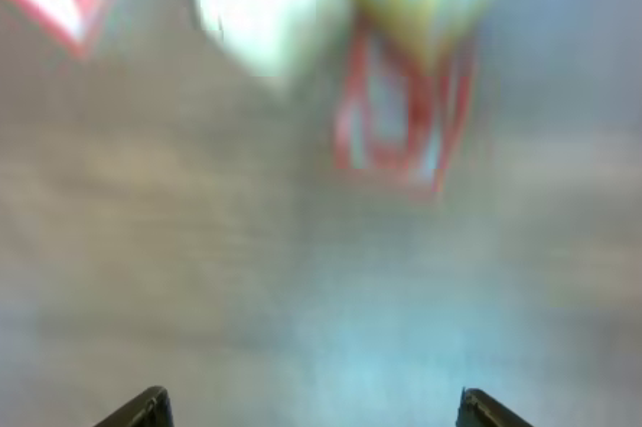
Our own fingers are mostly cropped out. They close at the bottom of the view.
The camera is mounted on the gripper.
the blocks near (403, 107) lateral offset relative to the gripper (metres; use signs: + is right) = 0.03
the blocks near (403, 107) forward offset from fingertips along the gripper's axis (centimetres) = 7
